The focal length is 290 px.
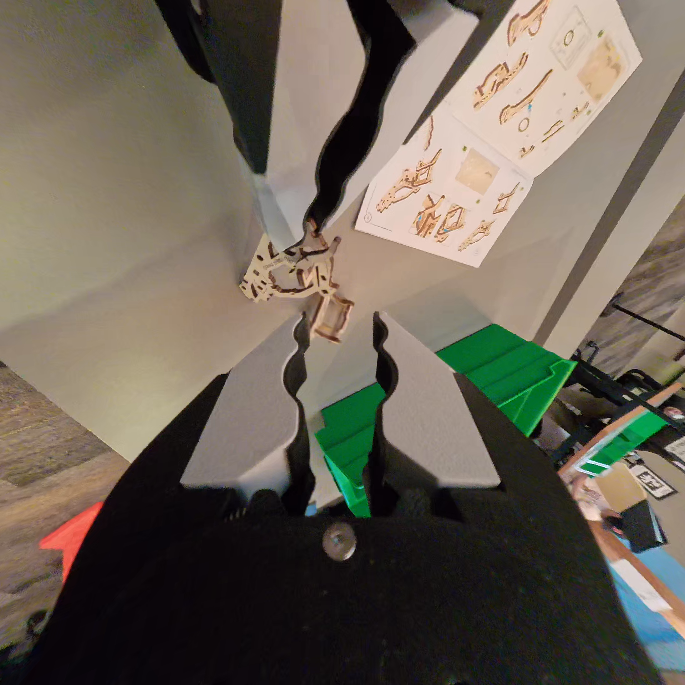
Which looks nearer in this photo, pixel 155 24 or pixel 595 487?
pixel 155 24

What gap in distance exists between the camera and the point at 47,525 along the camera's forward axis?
1.18 m

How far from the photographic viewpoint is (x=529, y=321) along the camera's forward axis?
437 millimetres

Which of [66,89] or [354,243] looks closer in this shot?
[66,89]

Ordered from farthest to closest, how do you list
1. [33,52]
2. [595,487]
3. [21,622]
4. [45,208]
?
[595,487] → [21,622] → [45,208] → [33,52]

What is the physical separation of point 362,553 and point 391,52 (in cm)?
11.8

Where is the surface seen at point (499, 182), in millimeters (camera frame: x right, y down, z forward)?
(134, -136, 245)

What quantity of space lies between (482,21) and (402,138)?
3.5cm

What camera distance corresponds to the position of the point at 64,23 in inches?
4.29

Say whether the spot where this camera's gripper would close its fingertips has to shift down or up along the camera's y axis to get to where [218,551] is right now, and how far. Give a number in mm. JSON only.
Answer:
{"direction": "down", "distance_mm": 50}

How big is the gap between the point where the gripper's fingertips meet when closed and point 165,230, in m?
0.11

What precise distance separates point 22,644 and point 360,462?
273.0 cm

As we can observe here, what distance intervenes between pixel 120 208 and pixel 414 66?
0.15 meters

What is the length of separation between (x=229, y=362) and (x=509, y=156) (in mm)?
283

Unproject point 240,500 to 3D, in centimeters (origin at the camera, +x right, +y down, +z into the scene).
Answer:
(-2.2, 3.5, 6.3)

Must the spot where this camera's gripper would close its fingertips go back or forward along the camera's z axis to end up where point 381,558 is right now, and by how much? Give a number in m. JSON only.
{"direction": "back", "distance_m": 0.105}

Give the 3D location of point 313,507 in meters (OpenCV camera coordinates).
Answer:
(-0.050, 0.284, 0.496)

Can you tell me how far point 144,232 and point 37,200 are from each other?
0.04 metres

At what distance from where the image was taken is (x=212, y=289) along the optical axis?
0.644 ft

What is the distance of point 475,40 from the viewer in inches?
3.41

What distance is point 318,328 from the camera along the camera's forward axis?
0.25 meters

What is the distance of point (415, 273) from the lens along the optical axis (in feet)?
0.89

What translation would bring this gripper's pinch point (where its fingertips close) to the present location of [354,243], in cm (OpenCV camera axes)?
(0.8, -6.2, 7.0)

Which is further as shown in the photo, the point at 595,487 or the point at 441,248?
the point at 595,487

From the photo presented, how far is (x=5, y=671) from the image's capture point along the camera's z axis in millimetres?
1562

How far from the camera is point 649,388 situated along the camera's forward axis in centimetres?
231.4

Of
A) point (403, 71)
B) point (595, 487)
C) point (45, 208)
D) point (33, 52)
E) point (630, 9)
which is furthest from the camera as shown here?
point (595, 487)
